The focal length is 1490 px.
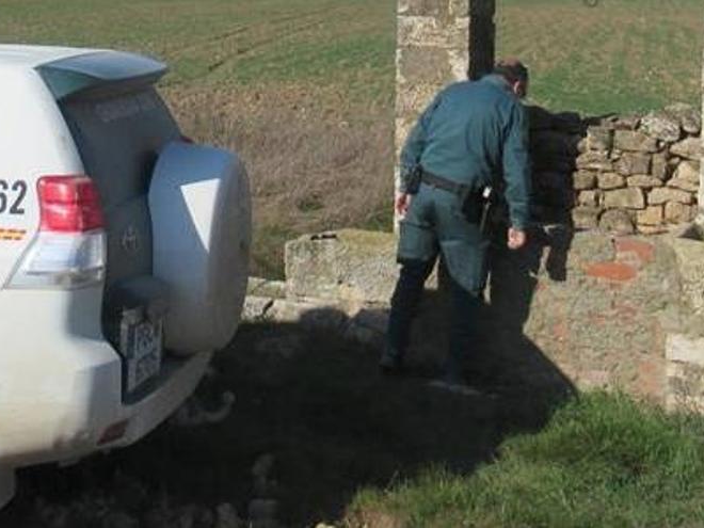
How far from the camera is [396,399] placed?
7627mm

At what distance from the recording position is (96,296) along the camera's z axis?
5173 mm

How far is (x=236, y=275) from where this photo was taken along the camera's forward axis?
6137mm

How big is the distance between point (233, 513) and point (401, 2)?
3.95m

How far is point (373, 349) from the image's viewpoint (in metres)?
8.56

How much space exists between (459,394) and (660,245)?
4.21ft

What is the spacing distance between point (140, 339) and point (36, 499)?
107 centimetres

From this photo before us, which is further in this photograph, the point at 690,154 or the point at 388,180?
the point at 388,180

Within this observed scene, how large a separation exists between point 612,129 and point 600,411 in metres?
2.50

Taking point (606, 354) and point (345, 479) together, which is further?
point (606, 354)

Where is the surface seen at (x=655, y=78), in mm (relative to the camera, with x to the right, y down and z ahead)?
(7389, -4519, 36403)

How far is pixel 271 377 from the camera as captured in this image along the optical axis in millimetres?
7868

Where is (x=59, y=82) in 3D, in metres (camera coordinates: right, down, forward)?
(-1.05, -0.65, 5.35)

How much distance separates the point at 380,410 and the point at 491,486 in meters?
1.27

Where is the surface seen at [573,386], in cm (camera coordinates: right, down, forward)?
(119, 66, 802)

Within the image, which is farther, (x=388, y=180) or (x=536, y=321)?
(x=388, y=180)

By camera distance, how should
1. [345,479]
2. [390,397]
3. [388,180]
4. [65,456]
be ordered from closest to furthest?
[65,456]
[345,479]
[390,397]
[388,180]

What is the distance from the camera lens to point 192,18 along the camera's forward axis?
186 ft

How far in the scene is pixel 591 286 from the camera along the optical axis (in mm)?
7862

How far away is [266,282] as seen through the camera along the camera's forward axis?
9.87 meters

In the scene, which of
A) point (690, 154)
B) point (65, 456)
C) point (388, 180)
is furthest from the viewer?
point (388, 180)

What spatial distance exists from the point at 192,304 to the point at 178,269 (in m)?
0.15

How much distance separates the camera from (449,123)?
7743mm
